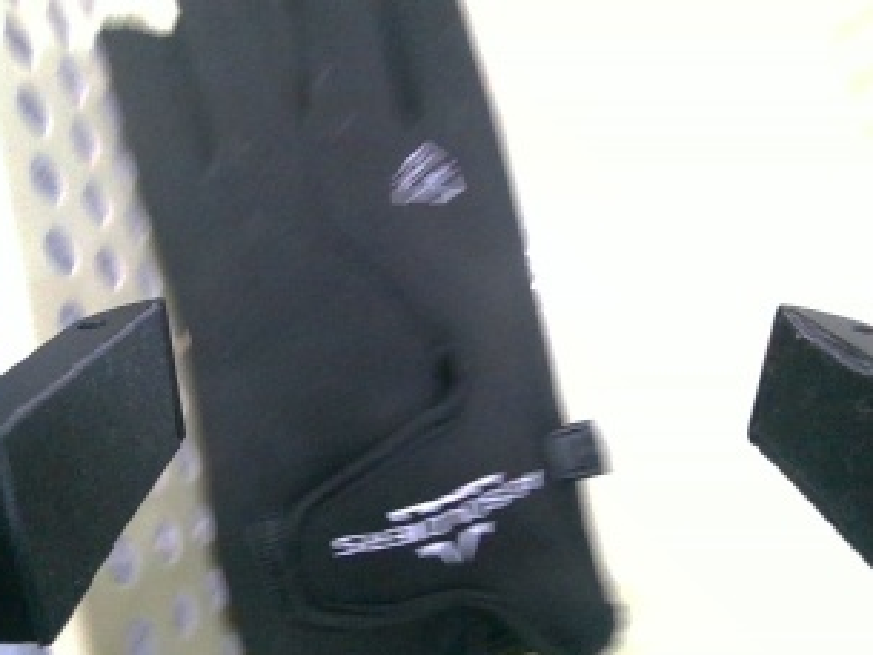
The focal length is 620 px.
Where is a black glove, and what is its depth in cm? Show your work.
Position in the image: (399, 461)
Endpoints: (195, 376), (530, 300)
Size in pixels = sqrt((530 - 195)^2 + (376 - 300)^2) = 344 px
True size: about 8.3 cm
Distance from the camera = focal length * true size / size in pixels = 620 * 8.3 / 344 = 15.0 cm
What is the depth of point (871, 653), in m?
0.166
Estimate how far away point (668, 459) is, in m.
0.173
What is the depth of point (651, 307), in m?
0.177
